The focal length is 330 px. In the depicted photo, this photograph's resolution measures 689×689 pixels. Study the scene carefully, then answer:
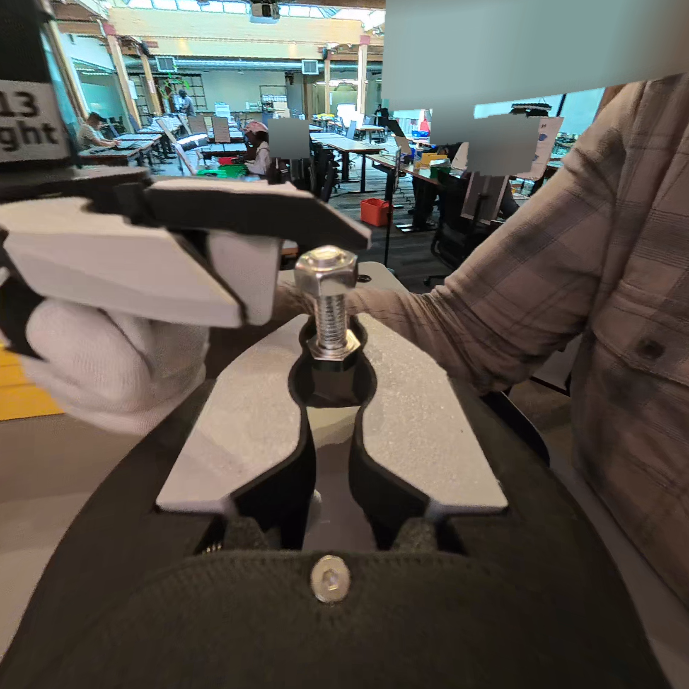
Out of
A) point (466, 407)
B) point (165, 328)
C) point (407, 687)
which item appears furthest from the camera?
point (165, 328)

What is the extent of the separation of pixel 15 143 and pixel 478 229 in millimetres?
2464

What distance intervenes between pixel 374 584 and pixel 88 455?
0.374m

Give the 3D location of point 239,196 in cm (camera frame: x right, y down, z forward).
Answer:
(-3.8, -5.3, 11.7)

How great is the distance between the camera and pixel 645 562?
257mm

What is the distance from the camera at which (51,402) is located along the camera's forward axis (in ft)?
1.109

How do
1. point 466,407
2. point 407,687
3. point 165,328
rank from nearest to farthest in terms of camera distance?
1. point 407,687
2. point 466,407
3. point 165,328

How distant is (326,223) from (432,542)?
0.090 meters

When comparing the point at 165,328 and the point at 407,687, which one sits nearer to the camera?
the point at 407,687

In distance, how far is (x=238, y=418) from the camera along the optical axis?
0.080m

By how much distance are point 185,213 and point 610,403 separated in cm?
30.6

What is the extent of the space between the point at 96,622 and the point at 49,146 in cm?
19.3

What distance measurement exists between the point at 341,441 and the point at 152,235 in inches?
11.55

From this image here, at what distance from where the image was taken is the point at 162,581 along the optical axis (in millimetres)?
47

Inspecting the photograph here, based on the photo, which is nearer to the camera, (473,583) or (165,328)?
(473,583)

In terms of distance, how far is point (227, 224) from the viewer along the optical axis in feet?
0.411

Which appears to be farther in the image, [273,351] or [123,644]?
[273,351]

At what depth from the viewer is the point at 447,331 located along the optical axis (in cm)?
31.1

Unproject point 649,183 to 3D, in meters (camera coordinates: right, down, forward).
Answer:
(0.193, -0.103, 0.221)

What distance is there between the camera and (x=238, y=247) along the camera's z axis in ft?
0.436

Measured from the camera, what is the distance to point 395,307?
0.302 meters

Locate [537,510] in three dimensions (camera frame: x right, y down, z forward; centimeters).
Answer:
(3.5, 3.1, 6.3)

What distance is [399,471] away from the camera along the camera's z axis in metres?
0.069
